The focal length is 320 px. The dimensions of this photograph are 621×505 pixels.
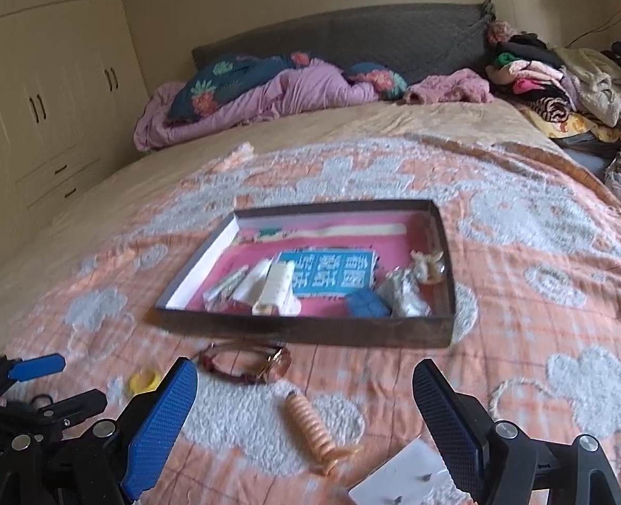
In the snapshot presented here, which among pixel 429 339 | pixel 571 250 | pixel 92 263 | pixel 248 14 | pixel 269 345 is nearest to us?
pixel 429 339

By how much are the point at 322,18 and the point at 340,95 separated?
880 millimetres

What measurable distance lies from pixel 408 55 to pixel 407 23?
22.8 cm

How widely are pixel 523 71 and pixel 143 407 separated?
69.82 inches

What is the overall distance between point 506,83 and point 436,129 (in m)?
0.93

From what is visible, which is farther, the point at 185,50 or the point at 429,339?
the point at 185,50

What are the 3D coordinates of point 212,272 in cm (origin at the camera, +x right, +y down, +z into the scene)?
(-13.2, 2.6, 42.1)

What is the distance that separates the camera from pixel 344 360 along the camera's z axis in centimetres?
27.2

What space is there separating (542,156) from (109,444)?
817 millimetres

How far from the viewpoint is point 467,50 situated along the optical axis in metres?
1.52

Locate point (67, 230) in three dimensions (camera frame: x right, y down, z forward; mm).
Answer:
(-793, -90, 837)

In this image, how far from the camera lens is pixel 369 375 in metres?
0.26

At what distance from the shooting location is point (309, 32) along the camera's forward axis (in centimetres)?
178.4

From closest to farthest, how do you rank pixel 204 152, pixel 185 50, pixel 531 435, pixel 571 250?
pixel 531 435
pixel 571 250
pixel 204 152
pixel 185 50

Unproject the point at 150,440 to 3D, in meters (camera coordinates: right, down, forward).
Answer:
(-0.046, 0.053, 0.072)

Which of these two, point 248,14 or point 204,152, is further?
point 248,14

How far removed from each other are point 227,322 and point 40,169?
2344 mm

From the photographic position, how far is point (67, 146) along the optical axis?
1.83 m

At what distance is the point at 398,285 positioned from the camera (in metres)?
0.29

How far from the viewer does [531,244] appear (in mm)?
347

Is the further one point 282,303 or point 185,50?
point 185,50

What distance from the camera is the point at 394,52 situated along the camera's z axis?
1.68m

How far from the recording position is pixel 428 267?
30.5 cm
